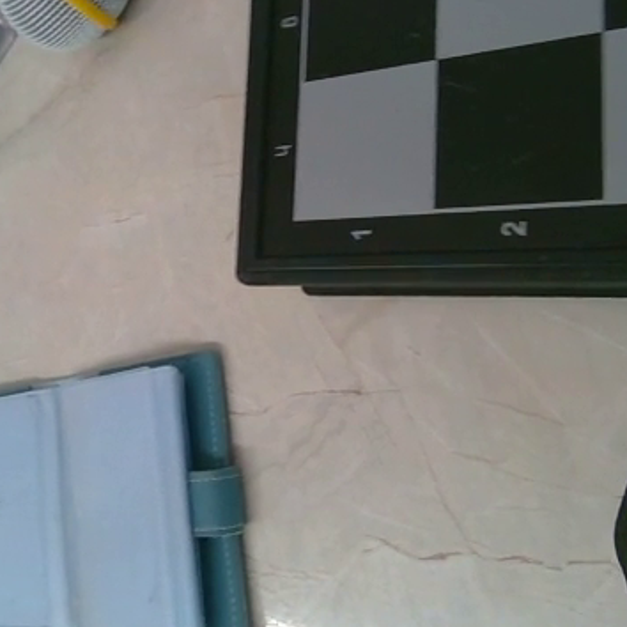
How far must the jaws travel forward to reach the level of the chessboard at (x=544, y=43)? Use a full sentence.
The along-axis distance from the fingertips to the chessboard at (x=544, y=43) works out to 0.104 m.

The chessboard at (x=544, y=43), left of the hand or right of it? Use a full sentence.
Compared with the jaws, the chessboard at (x=544, y=43) is off to the right.

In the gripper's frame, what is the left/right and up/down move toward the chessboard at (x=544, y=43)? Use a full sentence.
To line the gripper up with the chessboard at (x=544, y=43) in its own frame, it should move 0.064 m to the right and 0.045 m up.

